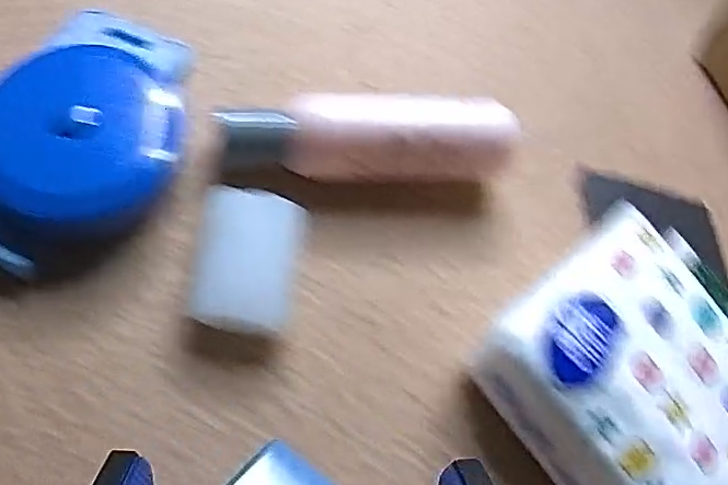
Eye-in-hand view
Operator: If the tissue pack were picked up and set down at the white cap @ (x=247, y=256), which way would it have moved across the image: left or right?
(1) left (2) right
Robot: 1
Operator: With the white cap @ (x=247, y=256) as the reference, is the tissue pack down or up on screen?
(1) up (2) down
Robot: 2
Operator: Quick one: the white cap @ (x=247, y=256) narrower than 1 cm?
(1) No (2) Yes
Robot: 1
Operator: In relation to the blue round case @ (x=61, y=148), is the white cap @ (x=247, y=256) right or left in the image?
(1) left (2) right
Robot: 2
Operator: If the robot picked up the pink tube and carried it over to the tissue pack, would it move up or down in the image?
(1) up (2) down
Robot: 2
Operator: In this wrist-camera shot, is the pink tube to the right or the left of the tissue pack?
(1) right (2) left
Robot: 2
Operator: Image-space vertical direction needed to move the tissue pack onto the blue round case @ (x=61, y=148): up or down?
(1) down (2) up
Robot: 2
